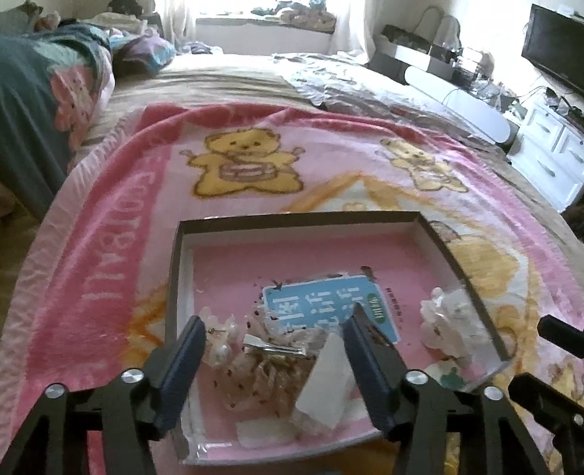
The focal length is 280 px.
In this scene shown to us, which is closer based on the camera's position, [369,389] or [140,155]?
[369,389]

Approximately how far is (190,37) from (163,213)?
2447mm

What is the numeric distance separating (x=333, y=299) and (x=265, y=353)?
0.334ft

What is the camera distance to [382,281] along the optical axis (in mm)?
298

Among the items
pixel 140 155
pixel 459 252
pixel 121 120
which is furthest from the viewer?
pixel 121 120

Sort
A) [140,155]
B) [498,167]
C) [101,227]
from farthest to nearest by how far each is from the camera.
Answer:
[498,167] → [140,155] → [101,227]

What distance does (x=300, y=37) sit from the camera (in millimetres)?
2220

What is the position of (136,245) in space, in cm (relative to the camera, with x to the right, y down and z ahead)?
(-17.6, 0.7, 28.5)

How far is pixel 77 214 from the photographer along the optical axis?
291mm

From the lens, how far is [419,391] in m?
0.066

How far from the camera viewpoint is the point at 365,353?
0.088 m

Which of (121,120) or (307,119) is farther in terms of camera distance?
(307,119)

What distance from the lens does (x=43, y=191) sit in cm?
24.6

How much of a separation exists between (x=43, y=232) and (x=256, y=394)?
0.305 metres

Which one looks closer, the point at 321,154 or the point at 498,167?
the point at 321,154

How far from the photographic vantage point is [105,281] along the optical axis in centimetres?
24.4

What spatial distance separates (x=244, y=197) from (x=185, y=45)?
2.249m

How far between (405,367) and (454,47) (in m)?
2.792

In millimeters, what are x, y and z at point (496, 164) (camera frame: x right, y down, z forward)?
(695, -256, 744)

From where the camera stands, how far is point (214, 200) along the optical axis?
358 millimetres

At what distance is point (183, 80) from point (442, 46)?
2.391m

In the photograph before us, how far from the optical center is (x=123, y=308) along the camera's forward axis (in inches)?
8.99

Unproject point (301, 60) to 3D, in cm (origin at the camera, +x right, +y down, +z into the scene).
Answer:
(6.4, -96.3, 130.8)
